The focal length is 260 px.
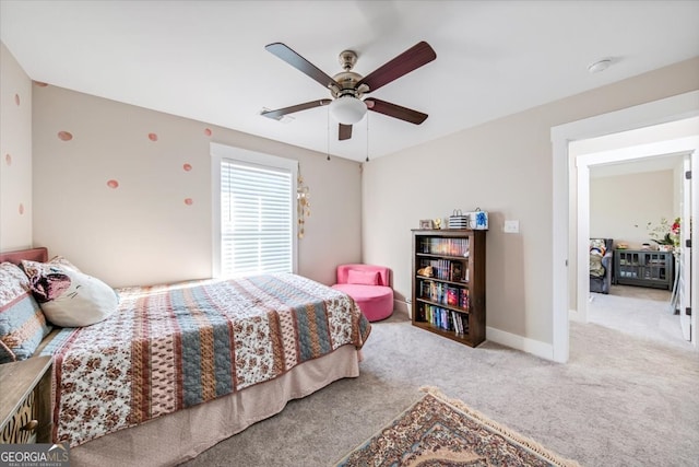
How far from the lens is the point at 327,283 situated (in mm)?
3959

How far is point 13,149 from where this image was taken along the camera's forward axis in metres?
1.80

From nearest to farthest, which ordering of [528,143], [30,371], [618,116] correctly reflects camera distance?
1. [30,371]
2. [618,116]
3. [528,143]

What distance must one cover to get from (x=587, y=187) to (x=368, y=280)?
3186 millimetres

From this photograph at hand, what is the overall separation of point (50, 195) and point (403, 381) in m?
3.27

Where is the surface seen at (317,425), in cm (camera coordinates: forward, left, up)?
(162, 20, -120)

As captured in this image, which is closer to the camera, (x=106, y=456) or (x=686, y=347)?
(x=106, y=456)

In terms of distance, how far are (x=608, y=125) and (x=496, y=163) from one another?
2.82ft

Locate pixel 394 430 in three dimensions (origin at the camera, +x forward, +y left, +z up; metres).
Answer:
(1.56, -0.27, -1.19)

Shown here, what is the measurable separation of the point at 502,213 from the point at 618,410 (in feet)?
5.61

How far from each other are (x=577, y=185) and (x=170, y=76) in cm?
469

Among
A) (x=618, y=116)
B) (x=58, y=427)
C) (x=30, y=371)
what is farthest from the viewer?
(x=618, y=116)

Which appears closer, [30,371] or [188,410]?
[30,371]

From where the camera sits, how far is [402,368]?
2.28m

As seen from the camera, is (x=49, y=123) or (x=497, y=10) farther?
(x=49, y=123)

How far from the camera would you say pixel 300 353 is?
1833mm

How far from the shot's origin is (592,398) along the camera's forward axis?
1840mm

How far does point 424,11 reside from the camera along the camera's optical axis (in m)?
1.38

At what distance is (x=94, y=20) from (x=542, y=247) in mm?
3660

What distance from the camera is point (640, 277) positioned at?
202 inches

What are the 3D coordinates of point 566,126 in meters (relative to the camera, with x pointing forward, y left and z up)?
(2.27, -1.90, 0.94)

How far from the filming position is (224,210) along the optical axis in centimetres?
303

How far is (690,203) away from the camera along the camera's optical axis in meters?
2.79
